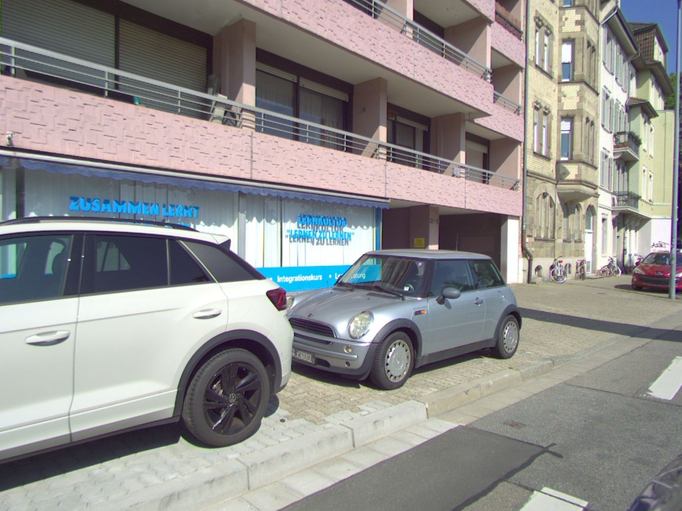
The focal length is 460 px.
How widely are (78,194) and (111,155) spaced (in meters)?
0.78

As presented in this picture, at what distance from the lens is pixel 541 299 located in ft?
45.2

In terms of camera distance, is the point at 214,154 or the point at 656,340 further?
the point at 656,340

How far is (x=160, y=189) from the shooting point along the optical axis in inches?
307

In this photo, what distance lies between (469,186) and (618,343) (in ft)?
25.7

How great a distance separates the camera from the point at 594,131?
23148 mm

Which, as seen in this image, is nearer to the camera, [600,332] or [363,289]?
[363,289]

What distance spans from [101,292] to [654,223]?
43.1 metres

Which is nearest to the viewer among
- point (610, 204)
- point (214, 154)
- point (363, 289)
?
point (363, 289)

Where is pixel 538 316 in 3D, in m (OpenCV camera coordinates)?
(4.28, 1.28, 10.63)

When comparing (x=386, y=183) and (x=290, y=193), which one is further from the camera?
(x=386, y=183)

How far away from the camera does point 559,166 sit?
71.3 feet

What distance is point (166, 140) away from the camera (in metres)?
7.48

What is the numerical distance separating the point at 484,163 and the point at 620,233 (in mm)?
17192

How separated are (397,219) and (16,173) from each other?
12675mm

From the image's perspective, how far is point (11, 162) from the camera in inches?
223

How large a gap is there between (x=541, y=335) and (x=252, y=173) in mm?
5964

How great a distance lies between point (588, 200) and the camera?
25295mm

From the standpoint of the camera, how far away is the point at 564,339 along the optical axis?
8525 millimetres

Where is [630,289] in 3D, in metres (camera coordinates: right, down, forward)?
(10.62, 1.22, 18.34)

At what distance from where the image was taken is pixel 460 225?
66.0 ft

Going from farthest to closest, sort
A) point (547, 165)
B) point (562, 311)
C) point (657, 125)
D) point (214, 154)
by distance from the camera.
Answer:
point (657, 125)
point (547, 165)
point (562, 311)
point (214, 154)

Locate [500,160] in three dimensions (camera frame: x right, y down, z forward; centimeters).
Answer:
(629, -366, 1915)
